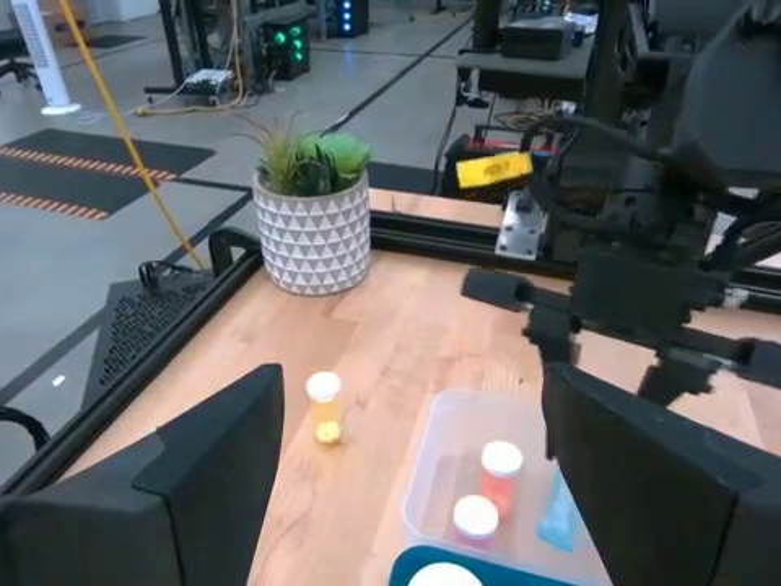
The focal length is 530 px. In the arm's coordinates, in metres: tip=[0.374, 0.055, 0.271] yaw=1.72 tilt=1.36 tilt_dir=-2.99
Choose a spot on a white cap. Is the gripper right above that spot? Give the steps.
White cap: at (474, 515)
Where the gripper would land: below the picture
Offset right in the picture: about 0.052 m
Offset up in the picture: about 0.117 m
Picture right, in the arm's axes = (cos(yaw), sin(yaw)) = (cos(1.72), sin(1.72)) = (-0.149, 0.989)
Picture up, in the arm's axes = (-sin(yaw), cos(yaw)) = (-0.989, -0.149)
Move = offset right * picture right + offset up * picture up = 0.052 * (-0.149, 0.989) + 0.117 * (-0.989, -0.149) = (-0.123, 0.034) m
New position = tip + move = (0.374, 0.055) + (-0.123, 0.034) = (0.251, 0.089) m
Length of the move = sqrt((-0.123)^2 + 0.034^2) = 0.128 m
Lined up (within 0.02 m)? 0.128 >= 0.02, so no
